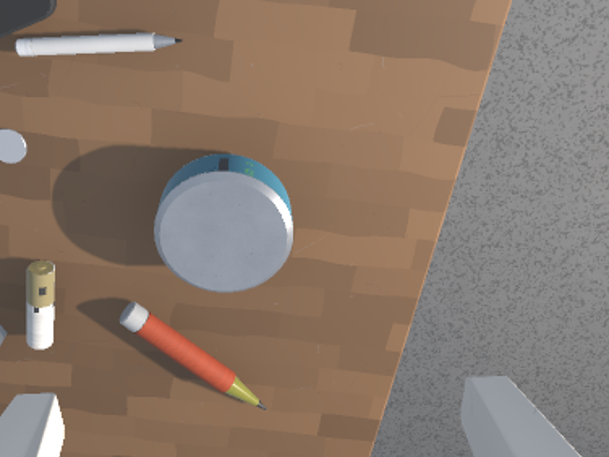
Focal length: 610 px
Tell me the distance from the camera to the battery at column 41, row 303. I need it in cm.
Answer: About 39.7 centimetres
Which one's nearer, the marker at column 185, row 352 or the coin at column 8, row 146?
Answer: The coin
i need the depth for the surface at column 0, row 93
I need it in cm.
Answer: About 34.2 centimetres
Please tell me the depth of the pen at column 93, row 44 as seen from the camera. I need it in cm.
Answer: About 32.4 centimetres
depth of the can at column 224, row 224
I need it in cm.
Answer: About 35.9 centimetres
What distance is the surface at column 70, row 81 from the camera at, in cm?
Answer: About 34.2 centimetres
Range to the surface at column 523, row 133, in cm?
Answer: About 126.6 centimetres
